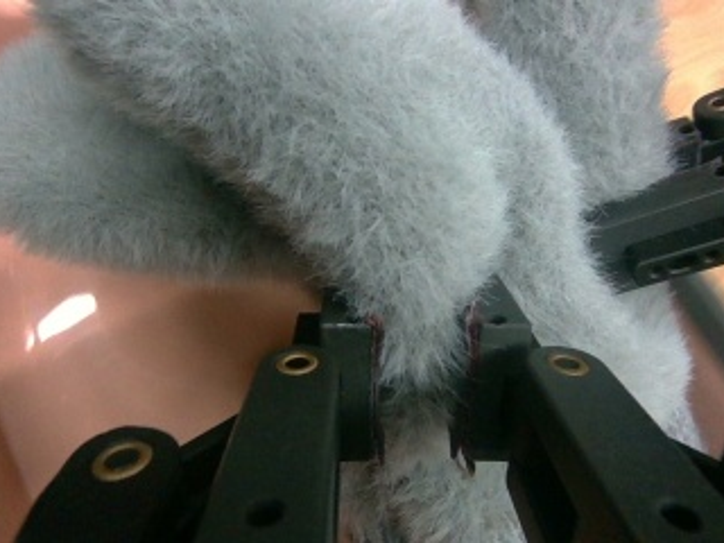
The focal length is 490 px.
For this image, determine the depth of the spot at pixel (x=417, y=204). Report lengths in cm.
I'd say 7.8 cm.
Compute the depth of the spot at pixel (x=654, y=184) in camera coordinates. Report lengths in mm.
Approximately 106 mm.
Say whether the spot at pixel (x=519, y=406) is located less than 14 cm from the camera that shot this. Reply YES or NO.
YES
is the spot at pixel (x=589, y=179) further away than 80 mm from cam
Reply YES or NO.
YES
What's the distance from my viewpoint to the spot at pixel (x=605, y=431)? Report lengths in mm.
56 mm, roughly.
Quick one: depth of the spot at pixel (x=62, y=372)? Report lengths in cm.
I'd estimate 16.5 cm.
